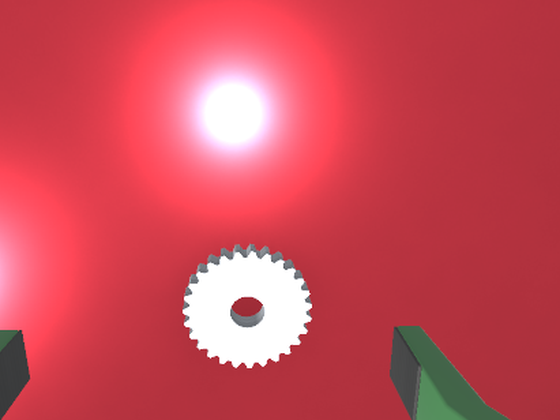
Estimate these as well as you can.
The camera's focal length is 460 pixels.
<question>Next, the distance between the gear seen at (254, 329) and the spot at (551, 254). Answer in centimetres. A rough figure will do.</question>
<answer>Just about 11 cm.</answer>
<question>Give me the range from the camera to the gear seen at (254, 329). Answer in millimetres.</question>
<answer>About 159 mm.</answer>
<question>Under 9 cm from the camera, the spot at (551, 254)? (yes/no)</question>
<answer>no</answer>
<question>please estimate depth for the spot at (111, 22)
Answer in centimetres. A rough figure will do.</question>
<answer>Its depth is about 13 cm.</answer>
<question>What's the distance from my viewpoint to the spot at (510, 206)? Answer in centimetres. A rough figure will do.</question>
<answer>Estimated at 16 cm.</answer>
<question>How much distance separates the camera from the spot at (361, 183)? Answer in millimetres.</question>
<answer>Depth: 157 mm.</answer>
